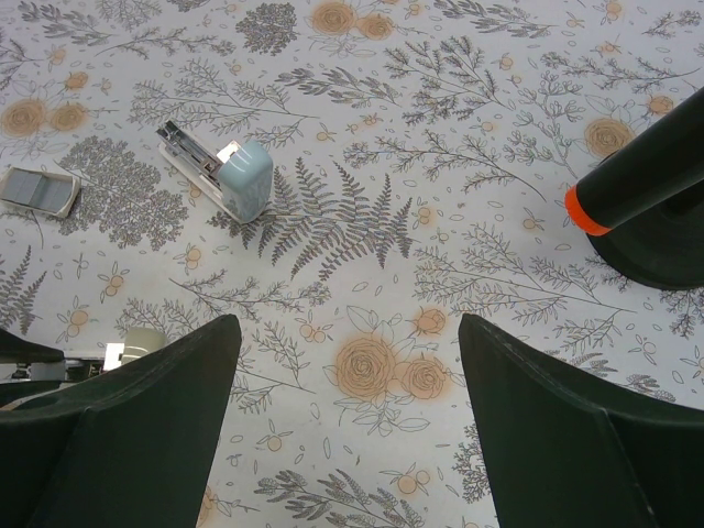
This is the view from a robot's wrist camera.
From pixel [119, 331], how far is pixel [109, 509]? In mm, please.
271 millimetres
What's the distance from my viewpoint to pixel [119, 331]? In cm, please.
31.1 centimetres
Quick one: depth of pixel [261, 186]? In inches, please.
10.0 inches
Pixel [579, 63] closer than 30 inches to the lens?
yes
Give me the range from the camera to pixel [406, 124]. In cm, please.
35.4 centimetres
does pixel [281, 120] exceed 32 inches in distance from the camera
no
